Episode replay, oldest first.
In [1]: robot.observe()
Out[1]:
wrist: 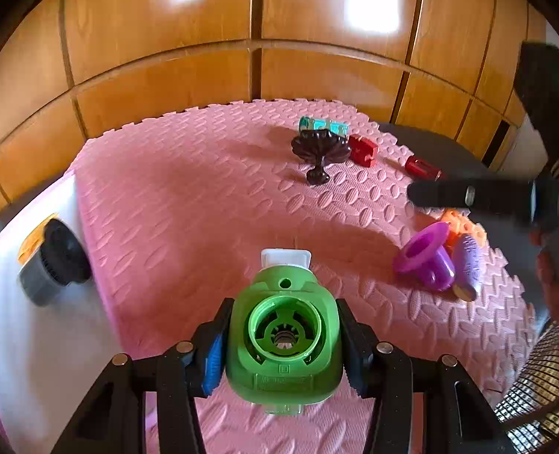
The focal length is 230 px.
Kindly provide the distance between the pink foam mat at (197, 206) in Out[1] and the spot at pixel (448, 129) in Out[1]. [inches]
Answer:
Around 34.1 inches, point to point.
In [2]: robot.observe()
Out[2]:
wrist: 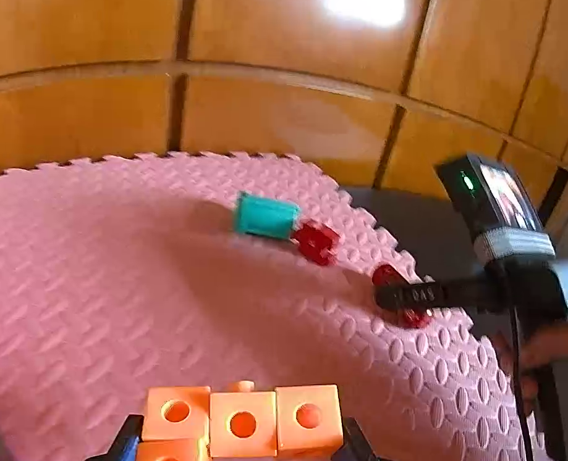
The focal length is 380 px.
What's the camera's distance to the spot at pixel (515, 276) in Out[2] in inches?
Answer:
Approximately 7.5 inches.
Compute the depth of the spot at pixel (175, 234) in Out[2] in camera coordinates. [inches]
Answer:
Close to 13.8 inches.
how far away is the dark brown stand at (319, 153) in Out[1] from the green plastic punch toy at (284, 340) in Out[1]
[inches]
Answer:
Approximately 7.5 inches.
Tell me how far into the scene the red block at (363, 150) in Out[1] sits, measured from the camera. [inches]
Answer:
10.2 inches from the camera.
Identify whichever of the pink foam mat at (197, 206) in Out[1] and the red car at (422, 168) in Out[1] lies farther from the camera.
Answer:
The red car sits farther back.
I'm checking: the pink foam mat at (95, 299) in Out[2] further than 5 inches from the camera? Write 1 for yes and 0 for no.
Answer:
1
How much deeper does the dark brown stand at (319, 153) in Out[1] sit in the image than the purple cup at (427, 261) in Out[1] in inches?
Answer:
Just about 3.3 inches.
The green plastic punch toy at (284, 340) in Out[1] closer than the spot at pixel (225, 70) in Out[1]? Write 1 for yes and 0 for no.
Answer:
1
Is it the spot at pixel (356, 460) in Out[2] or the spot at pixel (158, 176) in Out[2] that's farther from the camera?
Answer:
The spot at pixel (158, 176) in Out[2] is further.
